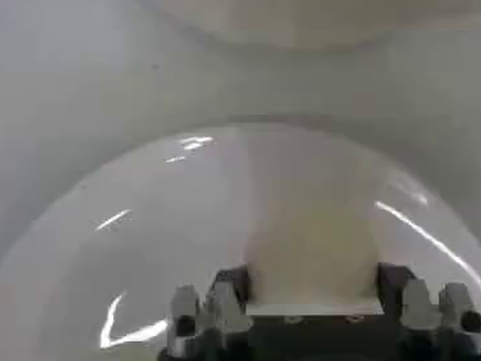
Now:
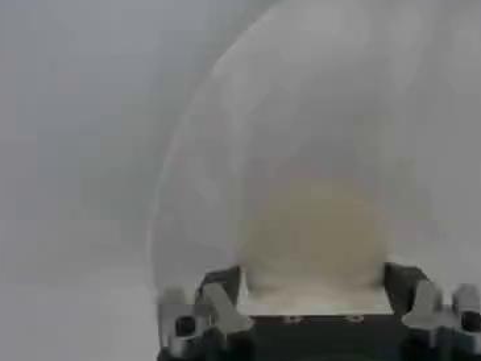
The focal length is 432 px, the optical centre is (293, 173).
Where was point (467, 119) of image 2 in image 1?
[262, 270]
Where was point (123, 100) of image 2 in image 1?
out of view
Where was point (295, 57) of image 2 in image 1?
[83, 241]
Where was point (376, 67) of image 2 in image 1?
[166, 237]
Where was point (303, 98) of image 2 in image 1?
[99, 275]
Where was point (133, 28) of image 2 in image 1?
out of view
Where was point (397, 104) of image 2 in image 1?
[193, 266]
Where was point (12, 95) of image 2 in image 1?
out of view
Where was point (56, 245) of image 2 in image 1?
out of view
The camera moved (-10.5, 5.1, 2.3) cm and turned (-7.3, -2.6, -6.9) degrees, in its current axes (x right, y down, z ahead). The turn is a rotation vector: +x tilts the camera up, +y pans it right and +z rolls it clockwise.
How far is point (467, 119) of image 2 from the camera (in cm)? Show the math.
Same point in image 1: (262, 270)
Lens distortion: small
Without the rotation = (262, 270) rotated by (7.3, 2.6, 6.9) degrees = (274, 210)
Shift in x = 274 - 467 = -193 px
Pixels from centre = 274 - 293 = -19 px
Depth = (focal length * move right - pixels from centre * move ahead) / shift = (432 * (-10.5) - (-19) * 2.3) / (-193) = (-4536 - (-43.7)) / (-193) = -4492.3 / (-193) = 23.3 cm
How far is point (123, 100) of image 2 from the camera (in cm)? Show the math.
Same point in image 1: out of view, so can't triangulate
Estimated depth ≈ 22.5 cm
